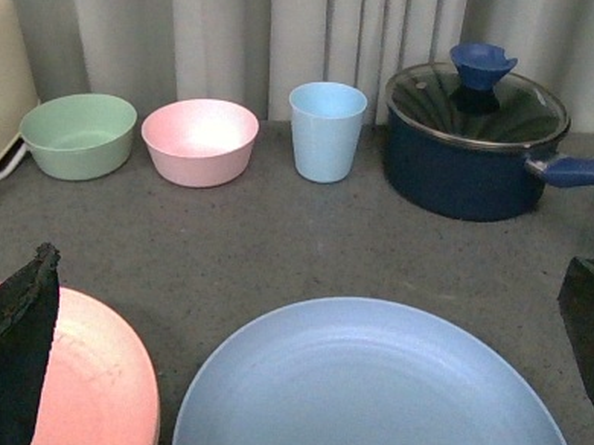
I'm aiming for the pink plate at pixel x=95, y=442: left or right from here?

Left.

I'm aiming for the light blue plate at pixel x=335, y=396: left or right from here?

Right.

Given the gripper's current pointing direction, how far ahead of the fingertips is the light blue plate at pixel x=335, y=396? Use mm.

Around 181 mm.

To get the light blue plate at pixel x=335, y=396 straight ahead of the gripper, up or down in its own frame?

Down.

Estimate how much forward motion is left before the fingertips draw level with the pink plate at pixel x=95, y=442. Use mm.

Around 145 mm.

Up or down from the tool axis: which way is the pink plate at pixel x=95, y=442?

Down.

